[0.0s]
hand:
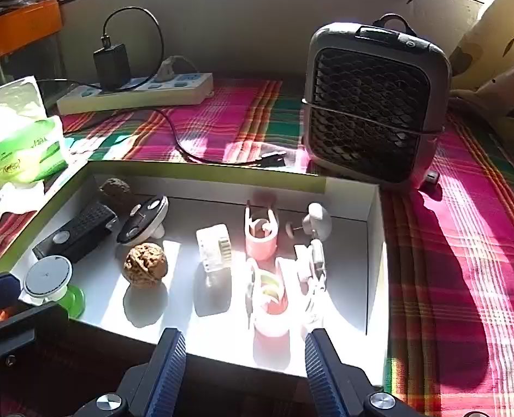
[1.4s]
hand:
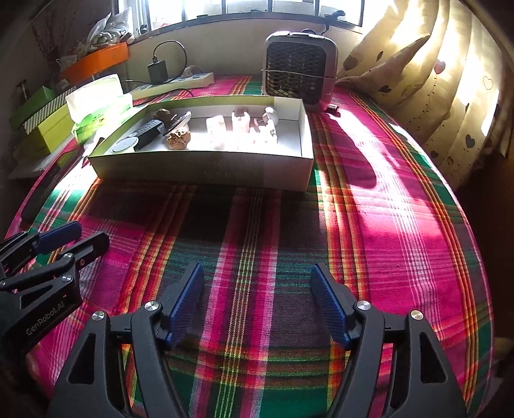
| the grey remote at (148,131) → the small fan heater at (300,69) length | 23.1 cm |
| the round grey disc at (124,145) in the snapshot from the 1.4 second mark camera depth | 16.8 cm |
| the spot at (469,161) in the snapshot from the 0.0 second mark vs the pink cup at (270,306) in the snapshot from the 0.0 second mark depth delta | 15.8 cm |
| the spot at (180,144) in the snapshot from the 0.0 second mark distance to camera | 35.2 cm |
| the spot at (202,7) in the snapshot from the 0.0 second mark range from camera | 52.2 cm |
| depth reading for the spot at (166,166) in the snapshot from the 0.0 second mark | 25.7 cm |
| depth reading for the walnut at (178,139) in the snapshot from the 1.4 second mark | 19.3 cm |
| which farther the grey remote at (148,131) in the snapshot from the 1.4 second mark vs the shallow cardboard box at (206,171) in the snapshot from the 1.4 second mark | the grey remote |
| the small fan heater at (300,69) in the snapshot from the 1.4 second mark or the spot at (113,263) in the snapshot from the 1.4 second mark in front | the spot at (113,263) in the snapshot from the 1.4 second mark |
